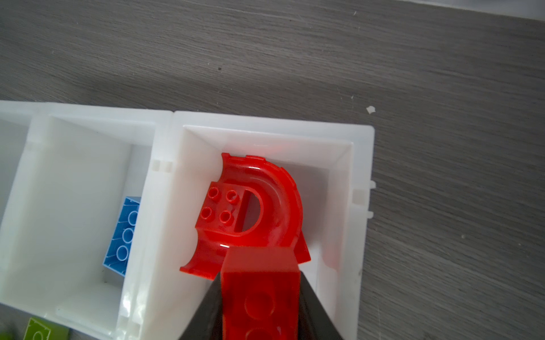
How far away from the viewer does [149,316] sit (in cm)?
11.0

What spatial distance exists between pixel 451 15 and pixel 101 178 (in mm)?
368

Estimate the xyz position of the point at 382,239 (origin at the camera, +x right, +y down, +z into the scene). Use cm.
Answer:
(10.2, 5.4, 15.9)

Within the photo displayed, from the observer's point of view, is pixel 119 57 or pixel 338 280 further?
pixel 119 57

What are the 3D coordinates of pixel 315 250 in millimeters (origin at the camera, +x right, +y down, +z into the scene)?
(47, 65, 166)

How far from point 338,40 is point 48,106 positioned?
10.34 inches

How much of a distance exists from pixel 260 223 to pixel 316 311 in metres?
0.08

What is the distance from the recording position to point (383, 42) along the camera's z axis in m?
0.18

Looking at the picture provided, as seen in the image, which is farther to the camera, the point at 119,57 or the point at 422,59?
the point at 119,57

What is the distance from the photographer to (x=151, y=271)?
0.11 meters

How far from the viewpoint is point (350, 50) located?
0.19 m

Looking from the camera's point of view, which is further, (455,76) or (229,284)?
(455,76)

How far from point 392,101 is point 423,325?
17.2 centimetres

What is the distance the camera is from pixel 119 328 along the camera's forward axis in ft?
0.36

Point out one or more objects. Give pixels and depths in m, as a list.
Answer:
- containers (265, 120): 0.110 m
- red brick (261, 297): 0.074 m

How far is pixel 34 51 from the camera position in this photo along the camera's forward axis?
0.962 ft

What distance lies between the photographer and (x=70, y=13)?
0.29 m

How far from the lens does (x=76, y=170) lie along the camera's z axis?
6.68 inches
